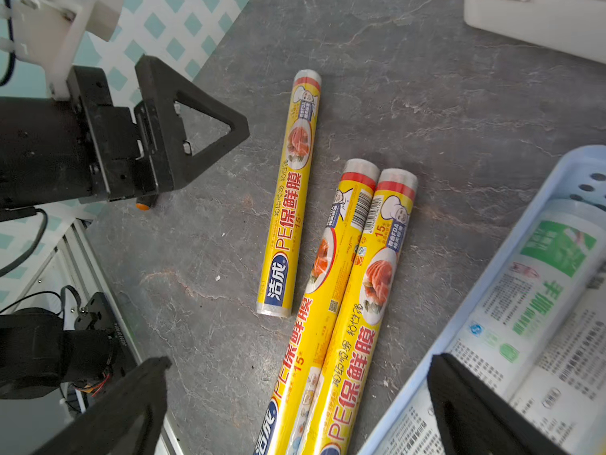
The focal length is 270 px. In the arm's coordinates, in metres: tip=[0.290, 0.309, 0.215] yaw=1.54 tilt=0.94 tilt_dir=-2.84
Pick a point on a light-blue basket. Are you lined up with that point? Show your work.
Light-blue basket: at (583, 177)
Spot straight below the gripper: (380, 361)
Offset right in the picture ≈ 0.164 m
Offset up in the picture ≈ 0.117 m
Picture right, in the arm's axes = (cos(yaw), sin(yaw)) = (cos(1.54), sin(1.54)) = (0.031, 1.000)
Picture up, in the arm's axes = (-sin(yaw), cos(yaw)) = (-1.000, 0.031)
Move = offset right × picture right + offset up × picture up = 0.164 × (0.031, 1.000) + 0.117 × (-1.000, 0.031) = (-0.112, 0.168) m
New position = tip + move = (0.290, 0.309) + (-0.112, 0.168) = (0.178, 0.477) m
Length of the move = √((-0.112)² + 0.168²) = 0.202 m
Lined up (within 0.02 m)? 0.202 ≥ 0.02, so no
